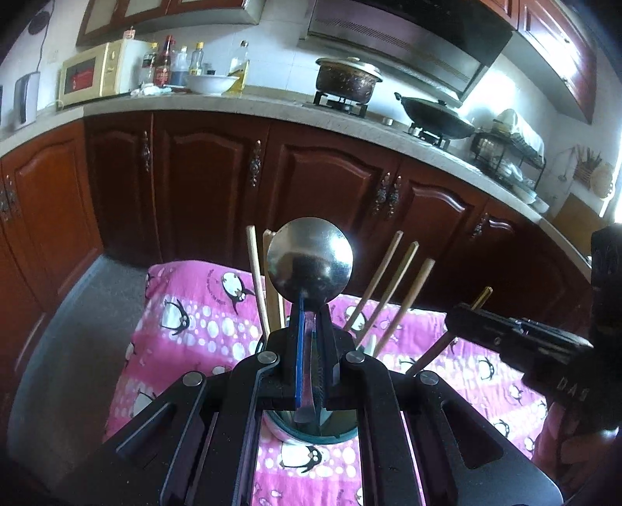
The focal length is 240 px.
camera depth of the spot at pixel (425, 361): 13.9 cm
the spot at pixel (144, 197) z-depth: 73.1 cm
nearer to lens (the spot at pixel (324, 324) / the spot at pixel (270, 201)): the spot at pixel (324, 324)
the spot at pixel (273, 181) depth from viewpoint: 71.0 cm
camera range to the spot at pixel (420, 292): 97.2 cm
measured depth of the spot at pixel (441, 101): 74.4 cm
